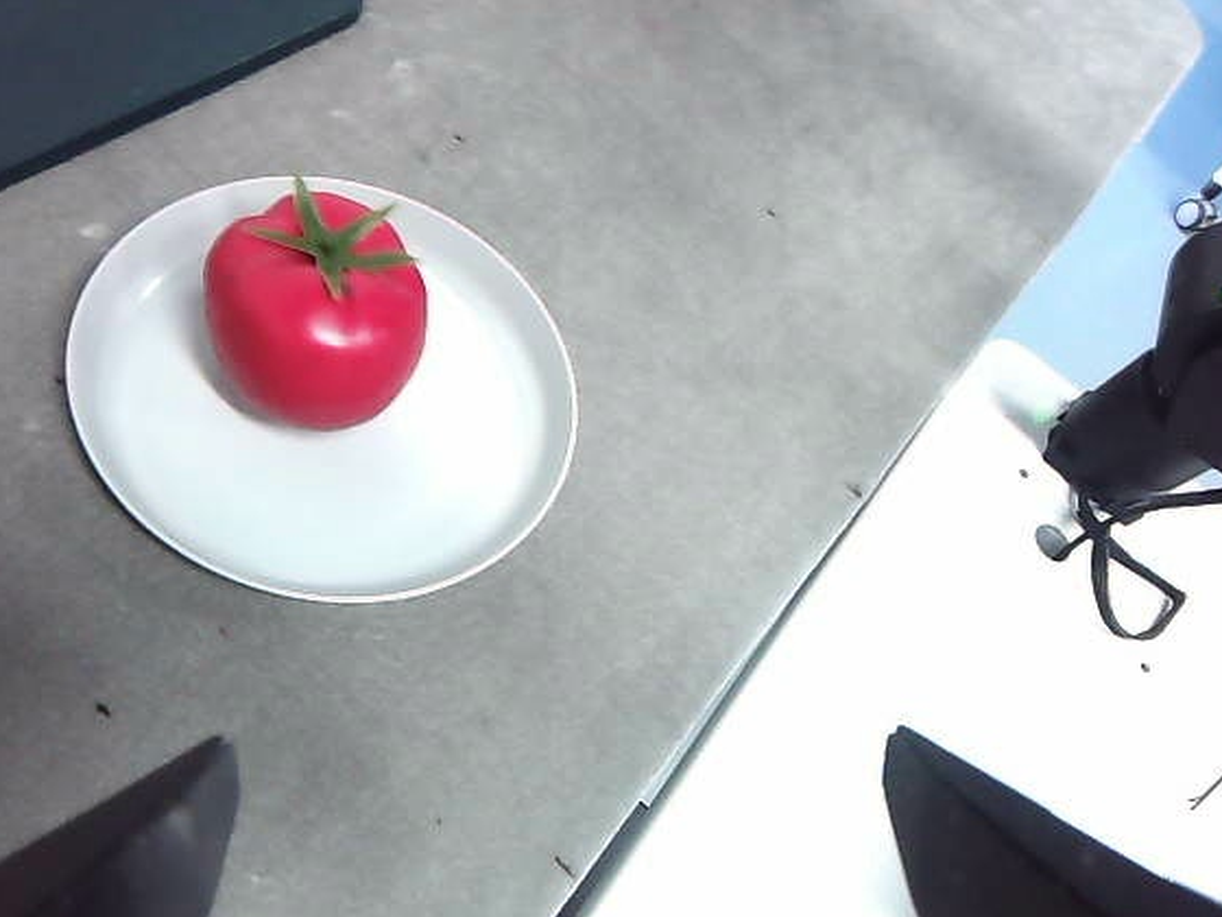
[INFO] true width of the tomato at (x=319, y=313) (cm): 7.4
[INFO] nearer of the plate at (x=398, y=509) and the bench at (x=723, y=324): plate
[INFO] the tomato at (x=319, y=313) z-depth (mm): 328
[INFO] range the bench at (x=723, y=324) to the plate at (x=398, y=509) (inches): 7.7
